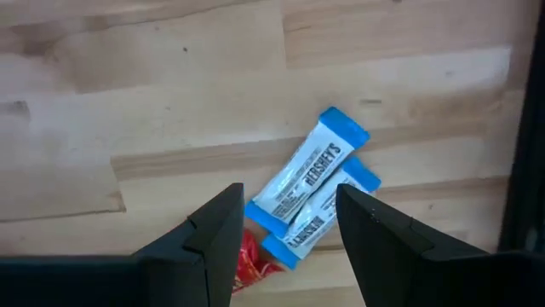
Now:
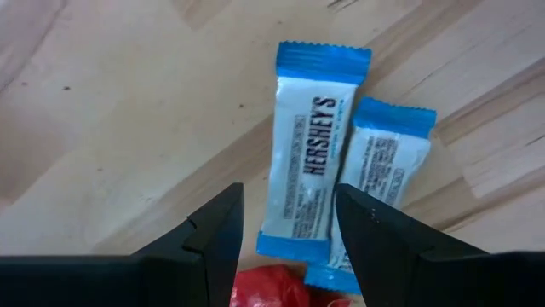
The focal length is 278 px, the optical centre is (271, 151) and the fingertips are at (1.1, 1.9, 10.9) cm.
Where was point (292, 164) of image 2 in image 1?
[299, 171]
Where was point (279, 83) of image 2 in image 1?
[318, 125]
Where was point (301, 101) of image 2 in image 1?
[323, 140]
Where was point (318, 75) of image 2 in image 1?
[339, 132]
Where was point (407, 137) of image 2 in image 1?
[362, 188]
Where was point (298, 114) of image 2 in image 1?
[318, 147]
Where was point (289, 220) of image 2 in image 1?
[277, 202]
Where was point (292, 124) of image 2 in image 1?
[312, 150]
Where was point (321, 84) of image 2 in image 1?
[338, 138]
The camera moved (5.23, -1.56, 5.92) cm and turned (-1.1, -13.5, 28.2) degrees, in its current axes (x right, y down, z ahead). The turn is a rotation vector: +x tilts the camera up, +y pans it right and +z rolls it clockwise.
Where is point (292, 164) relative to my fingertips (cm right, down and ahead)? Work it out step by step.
Match in image 1: (299, 171)
Lens distortion: small
With the camera's turn undone = (299, 171) rotated by (1.1, 13.5, -28.2) degrees = (371, 134)
Parallax in x = 371 - 292 = 79 px
Pixels from centre = 371 - 271 = 100 px
Depth = (focal length * move right - pixels from centre * move ahead) / parallax = (278 * 5.23 - 100 * 5.92) / 79 = (1453.94 - 592) / 79 = 861.94 / 79 = 10.9 cm
Right of the camera = (x - centre x) * depth / focal length = (292 - 271) * 10.9 / 278 = 0.8 cm
Down from the camera = (y - centre y) * depth / focal length = (164 - 151) * 10.9 / 278 = 0.5 cm
Offset = (right, down, depth) - fingertips = (0.8, 0.5, 10.9) - (1.1, 1.9, 10.9) = (-0.3, -1.4, 0.0) cm
Between the fingers? maybe
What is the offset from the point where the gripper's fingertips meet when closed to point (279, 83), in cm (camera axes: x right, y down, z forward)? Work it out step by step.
Match in image 1: (318, 125)
Lens distortion: small
With the camera's turn undone = (318, 125) rotated by (1.1, 13.5, -28.2) degrees = (366, 81)
Parallax in x = 366 - 279 = 87 px
Pixels from centre = 366 - 271 = 95 px
Depth = (focal length * move right - pixels from centre * move ahead) / parallax = (278 * 5.23 - 95 * 5.92) / 87 = (1453.94 - 562.4) / 87 = 891.54 / 87 = 10.2 cm
Right of the camera = (x - centre x) * depth / focal length = (279 - 271) * 10.2 / 278 = 0.3 cm
Down from the camera = (y - centre y) * depth / focal length = (83 - 151) * 10.2 / 278 = -2.5 cm
Offset = (right, down, depth) - fingertips = (0.3, -2.5, 10.2) - (1.1, 1.9, 10.9) = (-0.8, -4.4, -0.7) cm
Between the fingers? no
